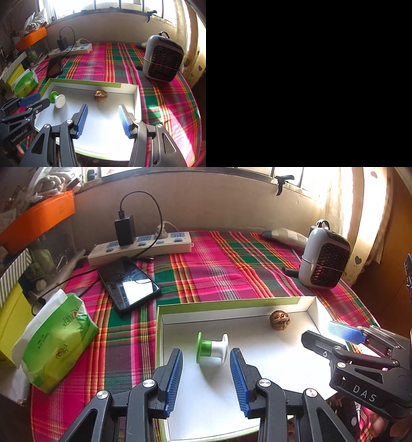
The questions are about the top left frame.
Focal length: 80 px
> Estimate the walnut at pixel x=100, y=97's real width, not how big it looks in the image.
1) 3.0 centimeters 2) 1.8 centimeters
1) 3.0 centimeters
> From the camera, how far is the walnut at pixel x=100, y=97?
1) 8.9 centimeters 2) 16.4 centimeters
2) 16.4 centimeters
